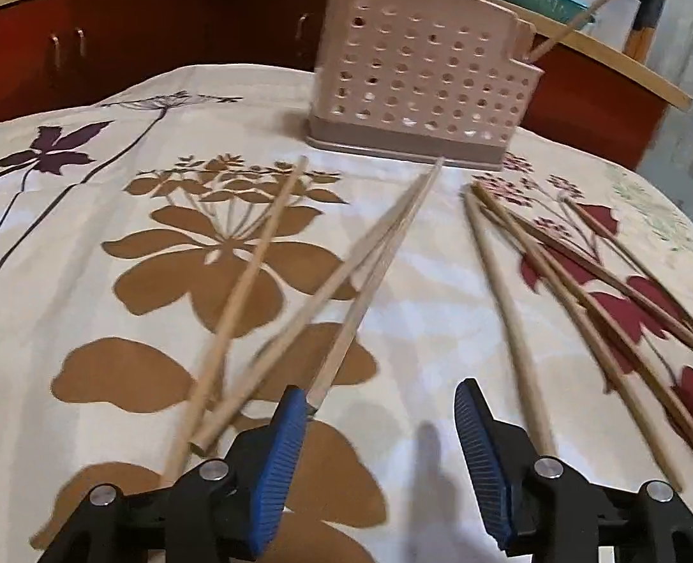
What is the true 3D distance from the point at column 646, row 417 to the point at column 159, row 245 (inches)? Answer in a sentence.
A string stretched from the point at column 646, row 417 to the point at column 159, row 245 would measure 10 in.
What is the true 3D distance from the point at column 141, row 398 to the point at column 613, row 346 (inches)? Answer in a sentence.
A string stretched from the point at column 141, row 398 to the point at column 613, row 346 would measure 9 in.
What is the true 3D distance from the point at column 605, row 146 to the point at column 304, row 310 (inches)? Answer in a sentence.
A string stretched from the point at column 605, row 146 to the point at column 304, row 310 would measure 30 in.
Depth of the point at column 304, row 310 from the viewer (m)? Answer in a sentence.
The point at column 304, row 310 has a depth from the camera of 0.17 m.
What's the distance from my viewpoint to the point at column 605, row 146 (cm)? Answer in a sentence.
Looking through the camera, the point at column 605, row 146 is about 63 cm away.
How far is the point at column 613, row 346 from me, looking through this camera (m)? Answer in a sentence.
Looking through the camera, the point at column 613, row 346 is about 0.18 m away.
